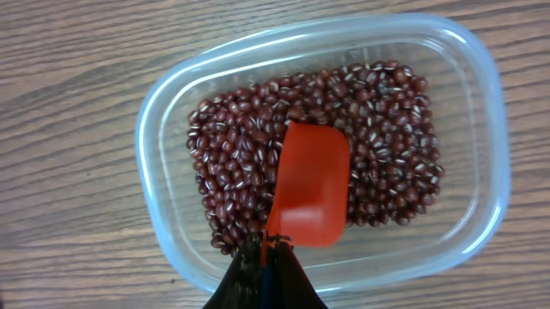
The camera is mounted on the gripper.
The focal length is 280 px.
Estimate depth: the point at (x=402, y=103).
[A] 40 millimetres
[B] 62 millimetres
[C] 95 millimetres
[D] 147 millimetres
D

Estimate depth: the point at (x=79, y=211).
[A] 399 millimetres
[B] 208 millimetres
B

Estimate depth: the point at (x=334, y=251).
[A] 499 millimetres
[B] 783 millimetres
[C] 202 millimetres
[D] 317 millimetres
C

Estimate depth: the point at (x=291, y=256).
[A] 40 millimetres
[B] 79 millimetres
B

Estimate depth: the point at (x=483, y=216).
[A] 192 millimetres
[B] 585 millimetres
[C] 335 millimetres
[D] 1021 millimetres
A

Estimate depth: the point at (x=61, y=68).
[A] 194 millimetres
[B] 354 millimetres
A

